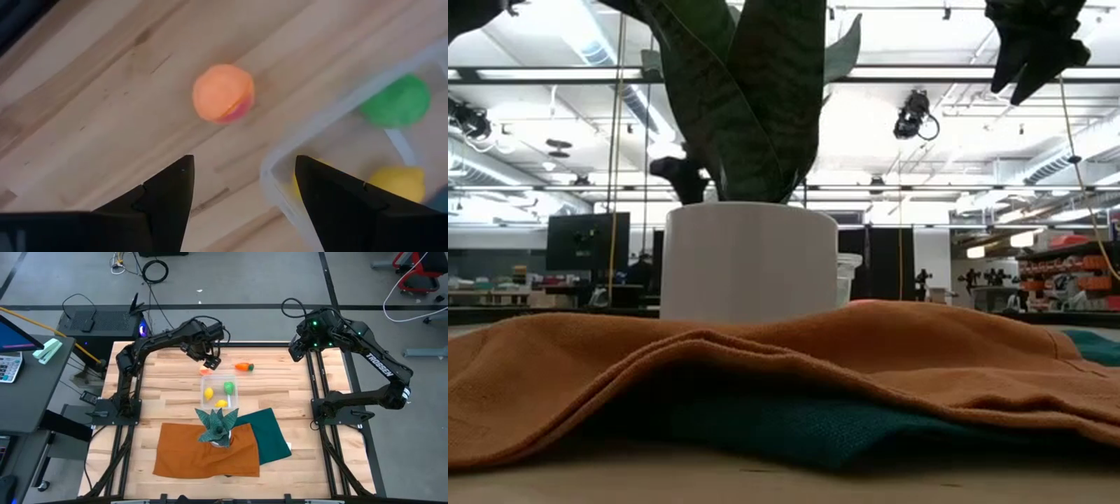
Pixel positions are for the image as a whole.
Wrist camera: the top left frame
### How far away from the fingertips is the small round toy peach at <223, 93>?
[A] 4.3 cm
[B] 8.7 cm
[B] 8.7 cm

